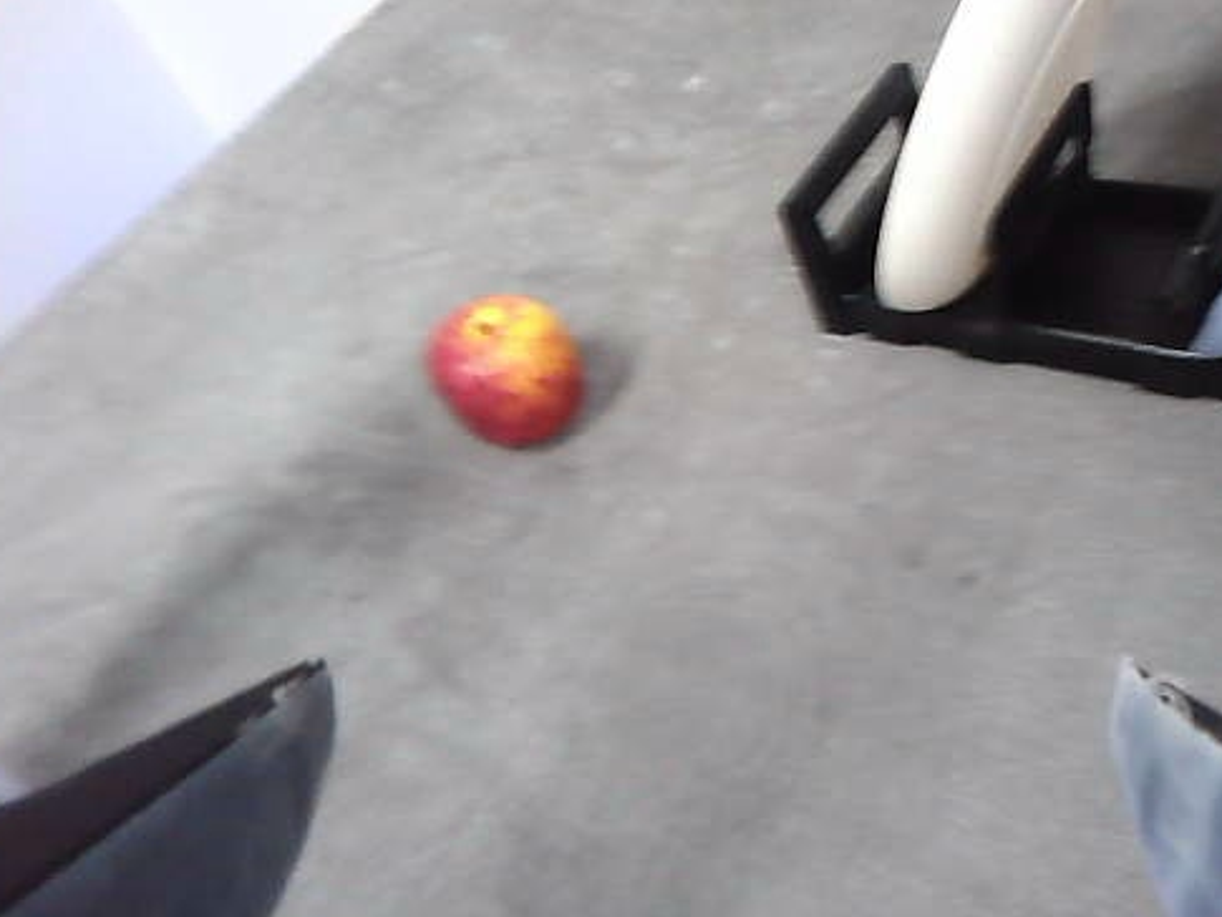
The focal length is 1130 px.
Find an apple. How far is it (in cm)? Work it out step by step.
Position in the image: (505, 361)
Edge pixels: (473, 301), (542, 439)
Apparent size = √((542 - 473)² + (439 - 301)²) = 154 px
Physical size ≈ 7.7 cm
Depth = focal length · physical size / apparent size = 1130 · 7.7 / 154 = 56.5 cm
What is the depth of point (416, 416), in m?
0.632
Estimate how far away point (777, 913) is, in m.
0.391
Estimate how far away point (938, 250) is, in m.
0.456
